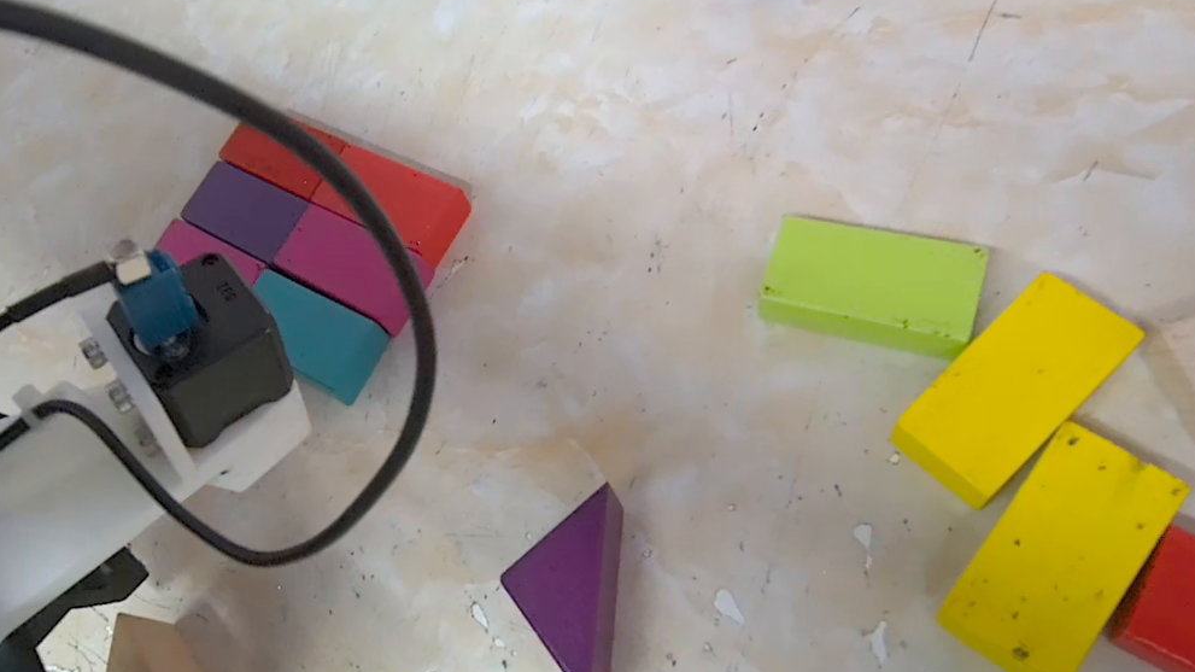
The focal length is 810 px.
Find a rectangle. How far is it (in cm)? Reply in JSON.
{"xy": [1061, 340], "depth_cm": 22.6}
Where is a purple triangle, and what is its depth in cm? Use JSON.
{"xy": [562, 577], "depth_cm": 23.2}
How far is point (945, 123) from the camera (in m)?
0.275
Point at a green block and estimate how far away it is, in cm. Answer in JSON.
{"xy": [876, 285], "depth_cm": 24.8}
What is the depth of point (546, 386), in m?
0.288
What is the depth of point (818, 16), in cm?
30.7
